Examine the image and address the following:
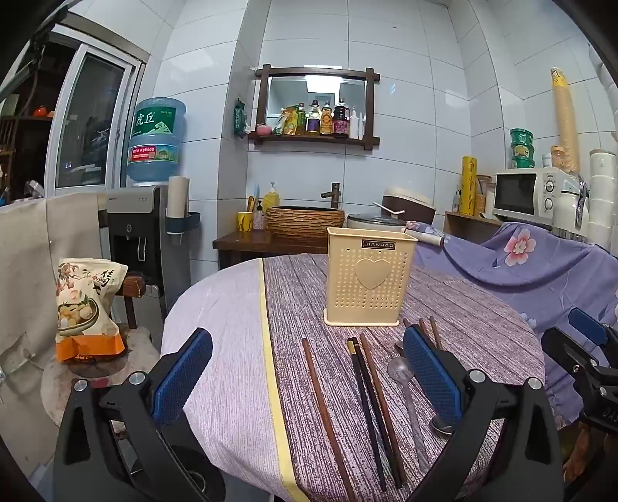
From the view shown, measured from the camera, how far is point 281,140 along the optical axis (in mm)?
1288

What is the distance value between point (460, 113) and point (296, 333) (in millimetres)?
1753

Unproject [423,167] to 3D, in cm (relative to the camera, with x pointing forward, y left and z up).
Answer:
(129.8, -72.6, 58.3)

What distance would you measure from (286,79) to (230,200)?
35.33 inches

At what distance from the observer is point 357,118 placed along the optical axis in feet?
3.912

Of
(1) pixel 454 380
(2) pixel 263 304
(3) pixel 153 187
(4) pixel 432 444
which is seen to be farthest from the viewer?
(3) pixel 153 187

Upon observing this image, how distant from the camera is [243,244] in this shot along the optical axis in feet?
3.298

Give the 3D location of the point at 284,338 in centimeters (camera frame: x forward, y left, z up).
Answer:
(34.3, 3.7, -11.8)

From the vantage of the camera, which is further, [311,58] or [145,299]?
[311,58]

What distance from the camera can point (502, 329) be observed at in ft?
1.126

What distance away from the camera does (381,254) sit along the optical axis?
0.352 metres

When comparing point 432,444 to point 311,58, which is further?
point 311,58

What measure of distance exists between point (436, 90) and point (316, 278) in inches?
61.69

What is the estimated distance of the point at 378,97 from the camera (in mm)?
1195

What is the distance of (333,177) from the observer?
4.448ft

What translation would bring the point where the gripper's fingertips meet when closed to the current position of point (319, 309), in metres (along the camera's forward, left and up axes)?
(0.311, -0.020, -0.060)

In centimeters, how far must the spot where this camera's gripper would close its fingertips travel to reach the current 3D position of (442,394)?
8.2

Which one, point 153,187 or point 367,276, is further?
point 153,187

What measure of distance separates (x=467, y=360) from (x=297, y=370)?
25.3 centimetres

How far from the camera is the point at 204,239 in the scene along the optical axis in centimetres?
107.8

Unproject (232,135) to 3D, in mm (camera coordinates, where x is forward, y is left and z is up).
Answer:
(1062, 396, 644)

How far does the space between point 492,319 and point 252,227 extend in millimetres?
1210

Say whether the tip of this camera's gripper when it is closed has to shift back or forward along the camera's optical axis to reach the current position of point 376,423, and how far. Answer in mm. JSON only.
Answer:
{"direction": "forward", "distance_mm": 61}

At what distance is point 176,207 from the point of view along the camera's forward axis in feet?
2.712

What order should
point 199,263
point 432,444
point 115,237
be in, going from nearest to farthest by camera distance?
point 432,444
point 115,237
point 199,263

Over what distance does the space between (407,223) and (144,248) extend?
1229 millimetres

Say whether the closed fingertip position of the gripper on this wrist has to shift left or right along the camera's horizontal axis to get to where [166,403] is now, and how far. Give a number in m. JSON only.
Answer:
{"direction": "left", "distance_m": 0.050}
